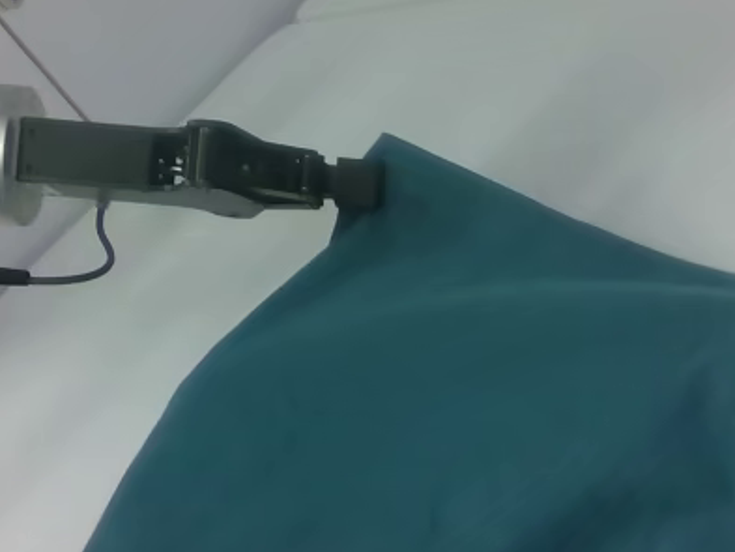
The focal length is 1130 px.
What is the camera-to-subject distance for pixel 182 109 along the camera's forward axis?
958mm

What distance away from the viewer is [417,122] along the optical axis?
25.47 inches

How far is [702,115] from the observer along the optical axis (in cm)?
48.2

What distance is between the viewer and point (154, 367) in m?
0.61

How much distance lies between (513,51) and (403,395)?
0.982 ft

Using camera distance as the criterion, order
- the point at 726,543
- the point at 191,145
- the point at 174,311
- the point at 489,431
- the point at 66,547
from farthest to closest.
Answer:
the point at 174,311, the point at 66,547, the point at 191,145, the point at 489,431, the point at 726,543

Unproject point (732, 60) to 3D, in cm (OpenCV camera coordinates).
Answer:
(15.6, -9.2, 50.0)

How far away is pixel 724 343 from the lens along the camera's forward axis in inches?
13.41

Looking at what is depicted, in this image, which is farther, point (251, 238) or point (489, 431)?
point (251, 238)

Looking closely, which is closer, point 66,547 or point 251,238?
point 66,547

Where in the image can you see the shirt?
(554, 463)

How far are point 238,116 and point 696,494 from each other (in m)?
0.60

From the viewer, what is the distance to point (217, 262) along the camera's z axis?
669 millimetres

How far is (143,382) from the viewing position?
0.61 metres

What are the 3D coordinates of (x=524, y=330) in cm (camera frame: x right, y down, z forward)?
(5.4, 1.9, 39.3)

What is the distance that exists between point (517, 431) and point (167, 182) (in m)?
0.17

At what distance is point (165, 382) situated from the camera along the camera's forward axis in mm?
590

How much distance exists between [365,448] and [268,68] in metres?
0.56
